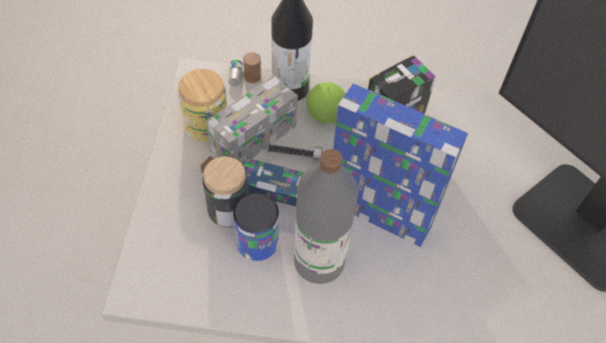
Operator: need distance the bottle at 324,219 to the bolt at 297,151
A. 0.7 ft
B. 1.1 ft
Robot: B
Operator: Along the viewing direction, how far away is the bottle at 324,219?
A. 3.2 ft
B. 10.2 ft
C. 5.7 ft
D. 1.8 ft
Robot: A
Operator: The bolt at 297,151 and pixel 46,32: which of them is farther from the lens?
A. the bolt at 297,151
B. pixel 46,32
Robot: B
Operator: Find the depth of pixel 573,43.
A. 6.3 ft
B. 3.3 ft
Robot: B
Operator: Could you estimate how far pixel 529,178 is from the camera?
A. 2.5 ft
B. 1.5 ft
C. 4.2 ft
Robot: C
